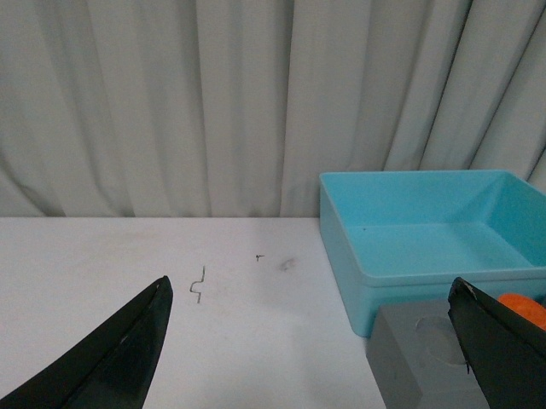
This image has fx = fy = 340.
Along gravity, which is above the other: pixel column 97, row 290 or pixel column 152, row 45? pixel column 152, row 45
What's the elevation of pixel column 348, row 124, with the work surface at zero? around 0.172 meters
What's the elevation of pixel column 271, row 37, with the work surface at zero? around 0.289 meters
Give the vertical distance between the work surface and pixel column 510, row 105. around 0.201 meters
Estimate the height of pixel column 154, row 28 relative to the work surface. around 0.299 meters
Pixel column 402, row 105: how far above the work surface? around 0.200 meters
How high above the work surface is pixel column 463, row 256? around 0.000 meters
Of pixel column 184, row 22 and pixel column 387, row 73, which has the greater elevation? pixel column 184, row 22
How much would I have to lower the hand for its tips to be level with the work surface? around 0.261 meters
